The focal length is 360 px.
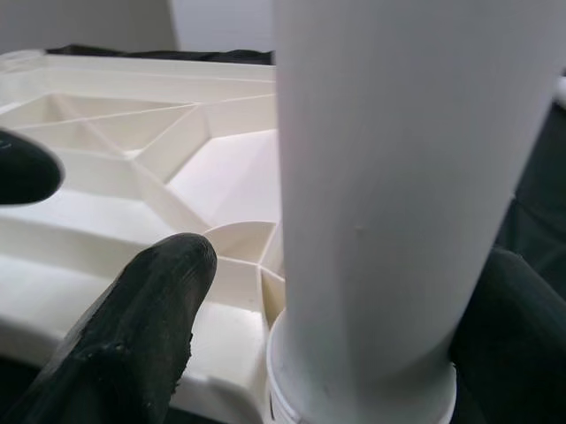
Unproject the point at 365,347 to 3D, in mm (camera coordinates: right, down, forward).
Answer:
(15, 25, 62)

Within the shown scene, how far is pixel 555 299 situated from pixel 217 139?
28.6 centimetres

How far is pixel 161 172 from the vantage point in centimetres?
25.4

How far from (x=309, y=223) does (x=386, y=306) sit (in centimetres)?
1.8

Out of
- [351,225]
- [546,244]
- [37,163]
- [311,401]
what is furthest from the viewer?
[546,244]

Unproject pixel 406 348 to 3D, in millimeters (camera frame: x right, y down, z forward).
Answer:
(22, 25, 63)

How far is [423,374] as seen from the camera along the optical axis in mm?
69

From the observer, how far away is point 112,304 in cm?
6.2

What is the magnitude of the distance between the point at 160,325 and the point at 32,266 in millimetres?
160

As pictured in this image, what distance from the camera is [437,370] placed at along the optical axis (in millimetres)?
71

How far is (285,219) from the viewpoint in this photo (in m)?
0.062

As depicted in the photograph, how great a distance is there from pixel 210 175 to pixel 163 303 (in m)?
0.203

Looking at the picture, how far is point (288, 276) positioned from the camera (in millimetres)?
68

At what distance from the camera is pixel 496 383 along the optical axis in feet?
0.210

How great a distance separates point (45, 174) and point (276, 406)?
0.101 metres

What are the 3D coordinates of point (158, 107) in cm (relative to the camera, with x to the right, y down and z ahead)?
(-12.0, -9.6, 34.5)

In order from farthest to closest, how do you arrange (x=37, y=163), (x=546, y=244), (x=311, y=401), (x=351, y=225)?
1. (x=546, y=244)
2. (x=37, y=163)
3. (x=311, y=401)
4. (x=351, y=225)

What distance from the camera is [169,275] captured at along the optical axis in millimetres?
71

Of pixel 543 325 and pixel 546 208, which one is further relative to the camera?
pixel 546 208

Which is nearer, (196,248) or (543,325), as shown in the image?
(543,325)

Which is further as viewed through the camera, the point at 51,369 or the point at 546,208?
the point at 546,208

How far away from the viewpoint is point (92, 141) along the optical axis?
0.939 feet

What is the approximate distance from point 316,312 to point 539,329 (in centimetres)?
3.8
